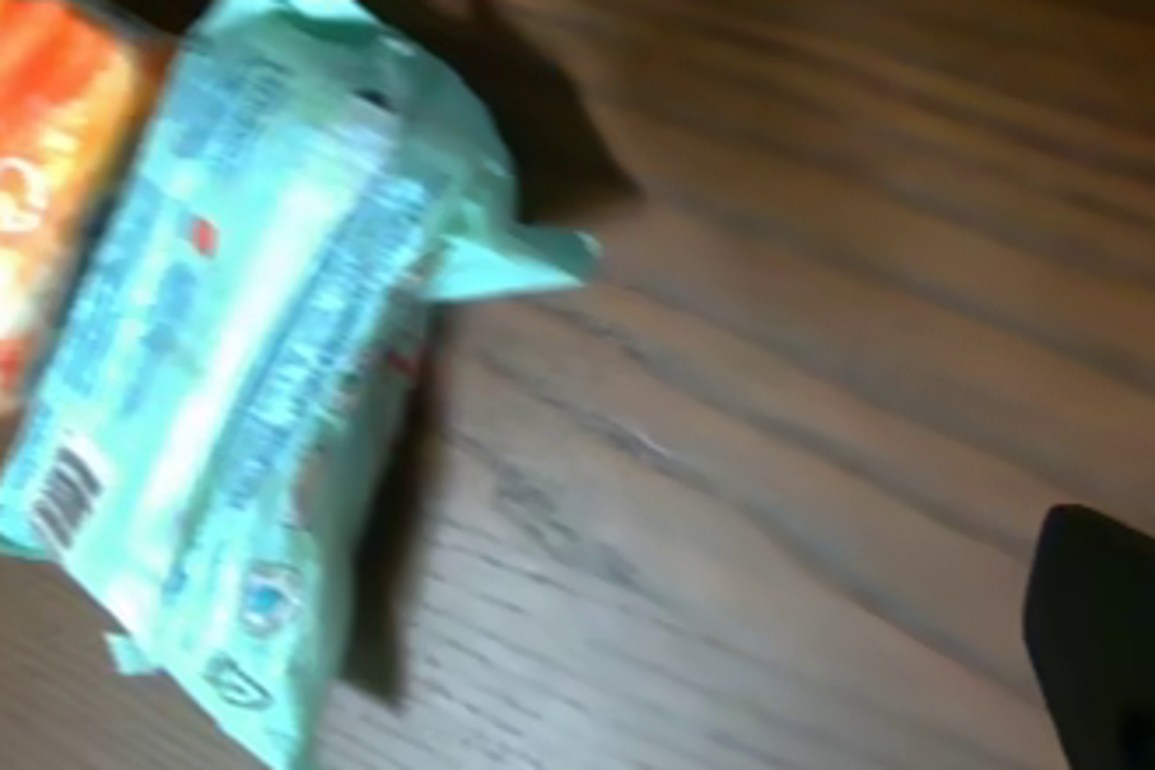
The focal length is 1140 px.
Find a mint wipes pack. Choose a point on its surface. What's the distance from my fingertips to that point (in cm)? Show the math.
Where the fingertips would meet: pixel (410, 646), depth ≈ 9.5 cm
Mint wipes pack: pixel (309, 218), depth ≈ 16.6 cm
Forward = object depth - fingertip depth = 16.6 - 9.5 = 7.1 cm
Right of the fingertips ≈ -1.5 cm
Down from the fingertips ≈ -3.6 cm
Straight-line distance = sqrt(forward^2 + right^2 + down^2) = sqrt(7.1^2 + (-1.5)^2 + (-3.6)^2) = 8.1 cm
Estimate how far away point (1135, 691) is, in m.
0.076
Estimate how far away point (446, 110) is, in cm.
17.1
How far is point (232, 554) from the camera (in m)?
0.171
